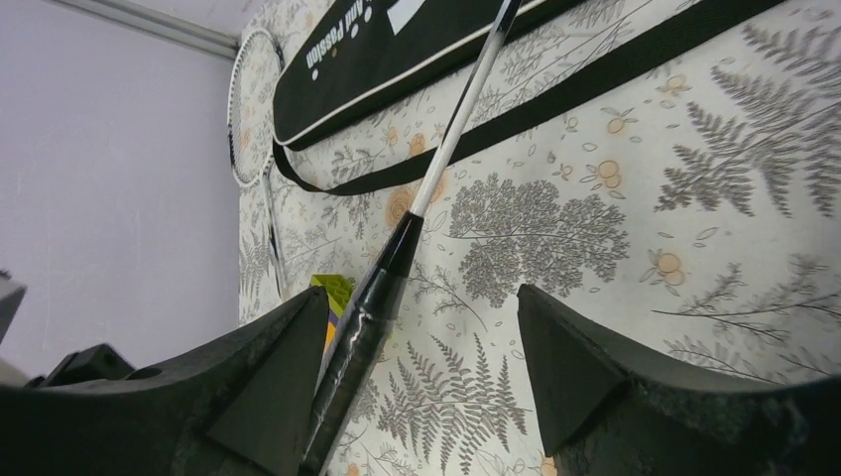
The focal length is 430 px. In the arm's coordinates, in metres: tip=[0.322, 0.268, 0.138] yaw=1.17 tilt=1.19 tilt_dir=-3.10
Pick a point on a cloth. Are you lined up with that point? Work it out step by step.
Cloth: pixel (653, 207)
Going straight down, the gripper lands at: (599, 293)
Error right in the image ≈ 0.031 m
Error up in the image ≈ 0.044 m
Image right, in the arm's axes = (cos(yaw), sin(yaw)) = (cos(1.17), sin(1.17)) = (0.390, 0.921)
Image up, in the arm's axes = (-sin(yaw), cos(yaw)) = (-0.921, 0.390)
Move = error right × image right + error up × image up = 0.031 × (0.390, 0.921) + 0.044 × (-0.921, 0.390) = (-0.028, 0.046) m
Goal = tip + move = (0.322, 0.268) + (-0.028, 0.046) = (0.294, 0.314) m
Length of the move = √((-0.028)² + 0.046²) = 0.054 m
Lined up (within 0.02 m)? 0.054 ≥ 0.02, so no
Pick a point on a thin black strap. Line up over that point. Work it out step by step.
Thin black strap: pixel (693, 32)
Going straight down, the gripper lands at: (599, 293)
Error right in the image ≈ 0.058 m
Error up in the image ≈ 0.125 m
Image right, in the arm's axes = (cos(yaw), sin(yaw)) = (cos(1.17), sin(1.17)) = (0.390, 0.921)
Image up, in the arm's axes = (-sin(yaw), cos(yaw)) = (-0.921, 0.390)
Move = error right × image right + error up × image up = 0.058 × (0.390, 0.921) + 0.125 × (-0.921, 0.390) = (-0.093, 0.102) m
Goal = tip + move = (0.322, 0.268) + (-0.093, 0.102) = (0.229, 0.370) m
Length of the move = √((-0.093)² + 0.102²) = 0.138 m
Lined up already (within 0.02 m)? 0.138 ≥ 0.02, so no
